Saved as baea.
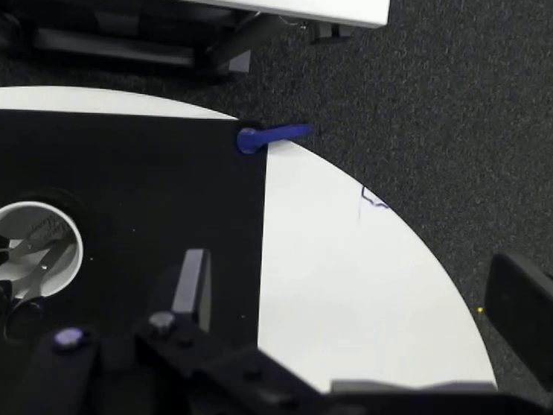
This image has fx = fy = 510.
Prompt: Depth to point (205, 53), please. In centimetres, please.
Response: 118.0cm

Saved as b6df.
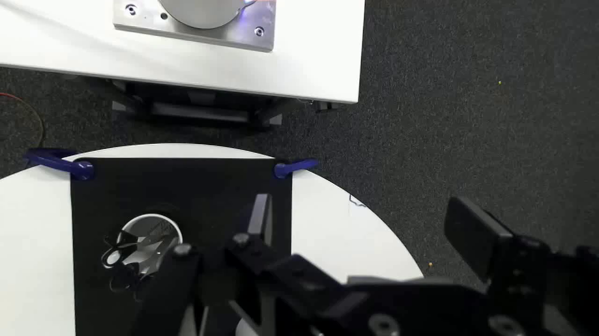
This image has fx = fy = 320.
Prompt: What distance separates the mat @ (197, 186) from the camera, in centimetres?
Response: 57.3cm

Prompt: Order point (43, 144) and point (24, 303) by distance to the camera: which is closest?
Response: point (24, 303)

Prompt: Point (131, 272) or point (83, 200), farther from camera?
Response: point (83, 200)

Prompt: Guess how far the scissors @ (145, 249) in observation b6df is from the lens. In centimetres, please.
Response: 48.7cm

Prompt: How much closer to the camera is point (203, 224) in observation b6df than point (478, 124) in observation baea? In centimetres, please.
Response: 92.0cm

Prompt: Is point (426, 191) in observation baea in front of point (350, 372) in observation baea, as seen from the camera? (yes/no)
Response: no

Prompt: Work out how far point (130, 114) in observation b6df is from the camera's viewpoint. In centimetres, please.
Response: 119.9cm

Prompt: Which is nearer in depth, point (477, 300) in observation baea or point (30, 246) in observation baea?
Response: point (30, 246) in observation baea

